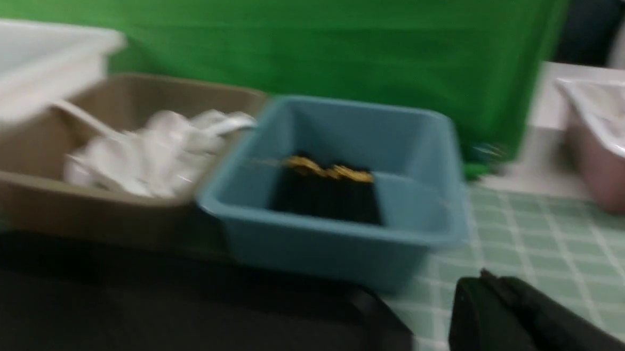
Camera distance of point (190, 38)? 0.668 m
delta depth point (265, 62) vs the blue box at (335, 253)? 0.250 m
How much distance separates the camera from the blue table at (547, 242)? 0.529 m
What is the distance between the camera and point (229, 129)? 0.554 m
which is nearer, point (48, 198) or point (610, 195) Point (48, 198)
how far is the blue table at (547, 242) from point (229, 129) in real life 0.374 m
